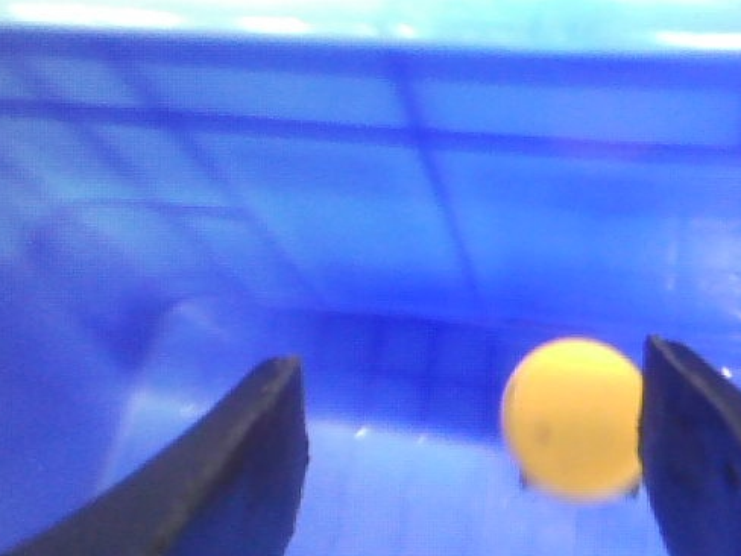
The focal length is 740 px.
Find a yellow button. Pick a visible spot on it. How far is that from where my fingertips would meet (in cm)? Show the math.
Where the fingertips would meet: at (471, 403), depth ≈ 11.7 cm
Yellow button: at (571, 400), depth ≈ 18.1 cm
Ahead = object depth - fingertip depth = 18.1 - 11.7 = 6.4 cm
Right of the fingertips ≈ 2.5 cm
Down from the fingertips ≈ 1.7 cm
Straight-line distance = √(ahead² + right² + down²) = √(6.4² + 2.5² + 1.7²) = 7.1 cm
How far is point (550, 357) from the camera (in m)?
0.19
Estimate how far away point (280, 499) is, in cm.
10.2
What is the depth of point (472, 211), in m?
0.19
